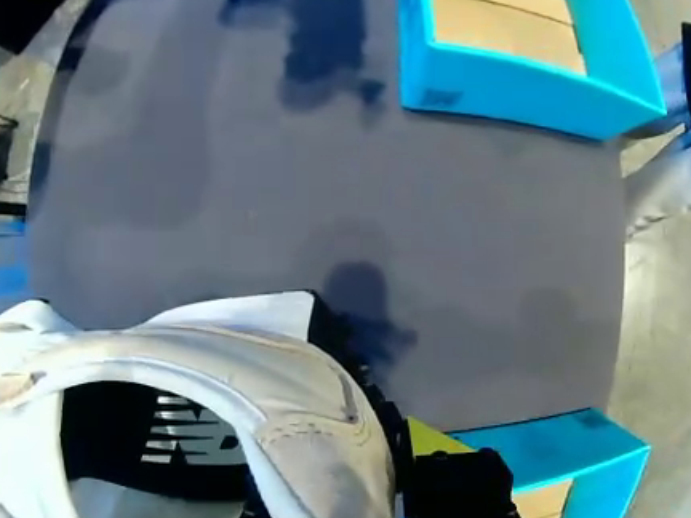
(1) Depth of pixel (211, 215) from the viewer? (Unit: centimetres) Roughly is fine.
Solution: around 38 centimetres
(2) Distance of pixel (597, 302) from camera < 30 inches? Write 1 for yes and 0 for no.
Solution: 1
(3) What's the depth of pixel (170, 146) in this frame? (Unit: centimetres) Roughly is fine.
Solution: around 38 centimetres
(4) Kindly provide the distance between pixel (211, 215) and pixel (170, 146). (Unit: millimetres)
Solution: around 120 millimetres
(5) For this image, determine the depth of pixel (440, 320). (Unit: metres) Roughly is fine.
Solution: around 0.38 metres
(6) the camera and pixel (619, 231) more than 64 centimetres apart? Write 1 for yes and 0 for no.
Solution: 0
